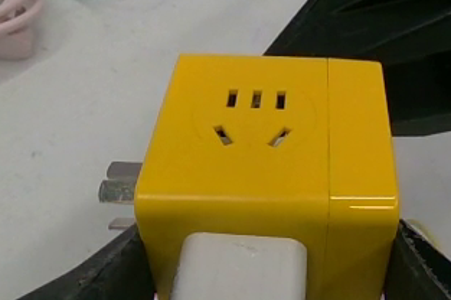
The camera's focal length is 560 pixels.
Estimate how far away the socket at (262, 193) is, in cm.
12.1
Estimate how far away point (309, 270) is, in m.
0.129
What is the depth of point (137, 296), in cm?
12.5
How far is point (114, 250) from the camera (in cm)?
12.0
